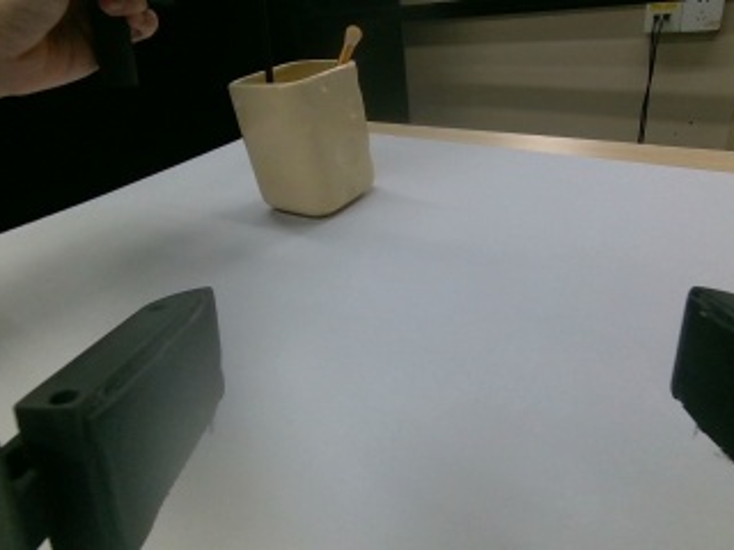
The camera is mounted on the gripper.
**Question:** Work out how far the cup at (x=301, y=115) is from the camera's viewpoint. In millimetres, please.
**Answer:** About 364 mm.

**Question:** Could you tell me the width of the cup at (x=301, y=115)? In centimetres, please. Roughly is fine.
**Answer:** Looks like 10 cm.

